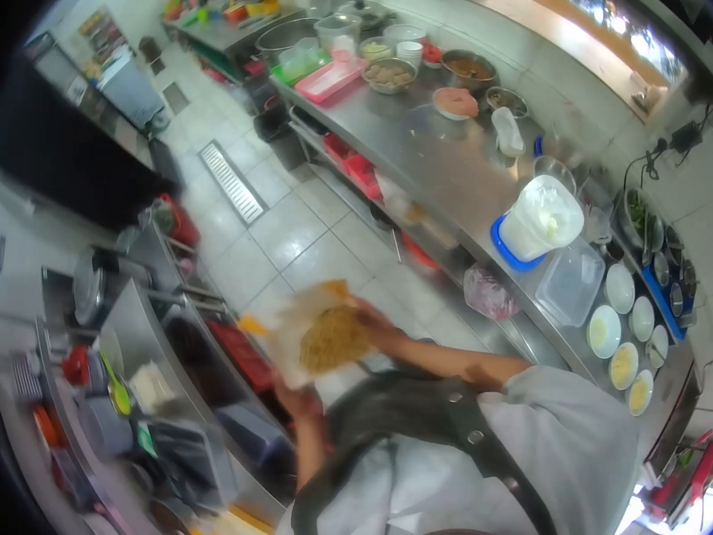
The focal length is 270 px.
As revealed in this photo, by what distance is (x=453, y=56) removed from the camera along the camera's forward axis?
764 millimetres

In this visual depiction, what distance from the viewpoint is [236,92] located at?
5.369ft

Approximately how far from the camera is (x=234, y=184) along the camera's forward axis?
1.96m

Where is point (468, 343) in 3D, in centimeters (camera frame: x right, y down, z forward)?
(58.0, 40.1, 130.7)

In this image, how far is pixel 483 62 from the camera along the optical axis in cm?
73.8

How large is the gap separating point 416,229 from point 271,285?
1098mm

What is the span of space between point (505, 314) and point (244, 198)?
1851mm

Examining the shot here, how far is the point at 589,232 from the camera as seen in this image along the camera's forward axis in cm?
59.4

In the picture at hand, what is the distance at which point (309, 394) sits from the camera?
1.658 ft

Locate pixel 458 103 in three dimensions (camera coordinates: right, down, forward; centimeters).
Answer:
(32.5, -54.4, 73.9)

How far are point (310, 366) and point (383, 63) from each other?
1084 millimetres

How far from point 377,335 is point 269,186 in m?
1.67

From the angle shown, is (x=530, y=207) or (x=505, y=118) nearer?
(x=530, y=207)

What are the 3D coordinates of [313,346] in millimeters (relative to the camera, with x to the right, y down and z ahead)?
(-91, 165, 555)

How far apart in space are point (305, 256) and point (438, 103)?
1.23 meters

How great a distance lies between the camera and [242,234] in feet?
5.93

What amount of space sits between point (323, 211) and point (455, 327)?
1077 millimetres

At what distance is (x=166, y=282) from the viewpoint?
1136 millimetres

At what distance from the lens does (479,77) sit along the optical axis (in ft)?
2.55
